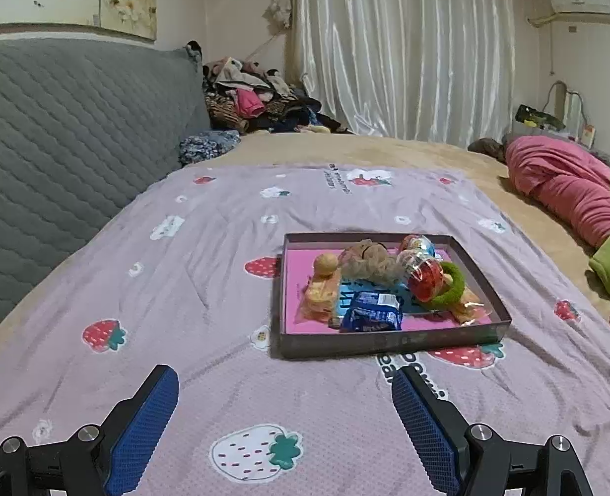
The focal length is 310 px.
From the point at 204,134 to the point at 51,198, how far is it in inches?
39.81

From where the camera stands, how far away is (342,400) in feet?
0.911

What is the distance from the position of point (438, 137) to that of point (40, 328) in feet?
10.043

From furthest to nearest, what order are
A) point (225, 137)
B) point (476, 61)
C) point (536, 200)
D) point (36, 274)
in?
point (476, 61)
point (225, 137)
point (536, 200)
point (36, 274)

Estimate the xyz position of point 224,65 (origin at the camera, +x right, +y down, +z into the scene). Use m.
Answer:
(-0.520, -1.257, 1.774)

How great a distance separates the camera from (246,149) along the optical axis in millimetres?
1327

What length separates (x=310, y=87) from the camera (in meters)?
2.346

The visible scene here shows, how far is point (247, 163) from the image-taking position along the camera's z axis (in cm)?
108.0

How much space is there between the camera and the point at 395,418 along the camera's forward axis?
0.831 feet

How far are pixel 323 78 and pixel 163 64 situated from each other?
5.043ft

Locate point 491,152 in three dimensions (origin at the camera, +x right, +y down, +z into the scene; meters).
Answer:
(1.109, -0.603, 1.532)

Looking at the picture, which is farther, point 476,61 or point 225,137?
point 476,61

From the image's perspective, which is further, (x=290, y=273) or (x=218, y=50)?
(x=218, y=50)

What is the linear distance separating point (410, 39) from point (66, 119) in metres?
2.709

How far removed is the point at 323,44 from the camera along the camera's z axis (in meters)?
2.176

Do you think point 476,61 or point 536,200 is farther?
point 476,61

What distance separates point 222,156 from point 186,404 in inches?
44.38

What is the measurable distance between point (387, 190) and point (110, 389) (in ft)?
2.386

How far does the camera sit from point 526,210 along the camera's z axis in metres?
0.776

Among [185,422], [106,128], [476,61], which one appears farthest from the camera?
[476,61]

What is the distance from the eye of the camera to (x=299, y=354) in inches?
13.17

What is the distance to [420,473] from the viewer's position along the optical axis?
19.6 centimetres

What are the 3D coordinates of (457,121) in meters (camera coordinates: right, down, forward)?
(1.479, -1.259, 2.543)
